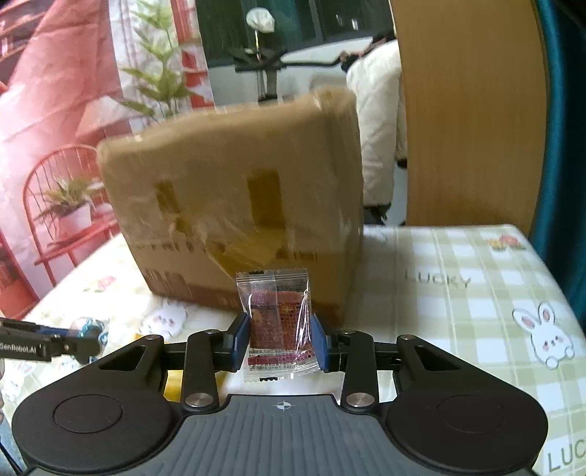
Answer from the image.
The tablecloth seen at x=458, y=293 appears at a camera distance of 11.0 inches.
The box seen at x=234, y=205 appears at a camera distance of 9.3 inches.
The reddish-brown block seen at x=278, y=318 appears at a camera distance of 5.4 inches.
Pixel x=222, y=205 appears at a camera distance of 9.5 inches.
